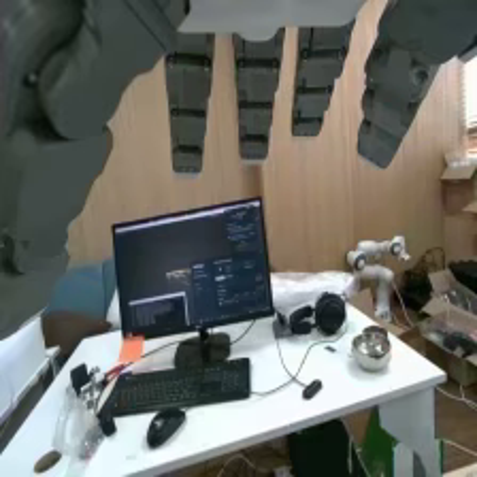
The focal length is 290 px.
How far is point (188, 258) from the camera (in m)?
1.023
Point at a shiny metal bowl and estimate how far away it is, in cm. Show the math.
Position in the image: (371, 352)
Edge pixels: (352, 352), (390, 352)
Size in the image = 390 - 352 = 38 px
True size: about 10.7 cm
Distance from the camera = focal length * true size / size in the image = 290 * 10.7 / 38 = 81.7 cm
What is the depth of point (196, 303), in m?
1.021
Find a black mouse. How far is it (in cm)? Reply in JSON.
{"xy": [165, 424], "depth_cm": 70.7}
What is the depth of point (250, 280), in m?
1.029
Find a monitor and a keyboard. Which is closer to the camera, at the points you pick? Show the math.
Monitor: pixel (201, 271), depth: about 102.3 cm
Keyboard: pixel (226, 382), depth: about 86.3 cm
Comparison: 86.3 < 102.3
Answer: keyboard
